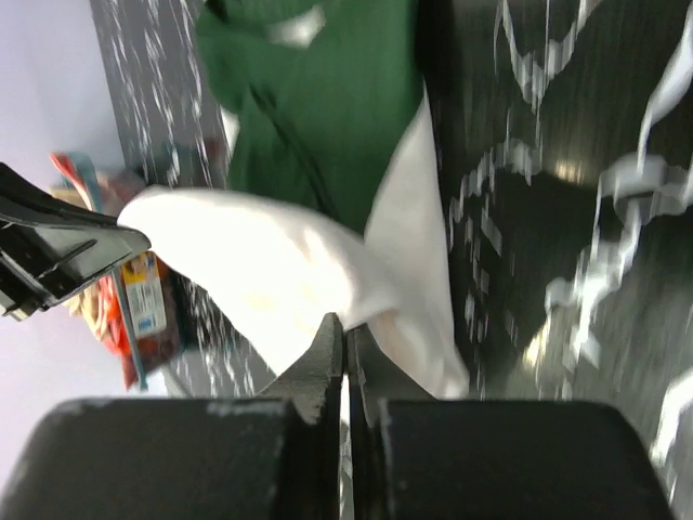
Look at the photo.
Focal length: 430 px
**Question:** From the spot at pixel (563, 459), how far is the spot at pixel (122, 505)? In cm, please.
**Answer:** 3.2 cm

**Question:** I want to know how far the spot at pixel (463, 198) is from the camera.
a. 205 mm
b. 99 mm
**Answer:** a

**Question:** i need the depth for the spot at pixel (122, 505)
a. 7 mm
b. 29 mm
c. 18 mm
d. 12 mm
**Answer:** b

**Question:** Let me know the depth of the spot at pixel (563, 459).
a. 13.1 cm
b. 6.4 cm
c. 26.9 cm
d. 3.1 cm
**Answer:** d

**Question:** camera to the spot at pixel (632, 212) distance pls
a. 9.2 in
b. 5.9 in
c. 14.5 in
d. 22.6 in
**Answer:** b

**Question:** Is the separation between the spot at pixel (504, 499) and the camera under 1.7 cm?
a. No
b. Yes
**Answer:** a

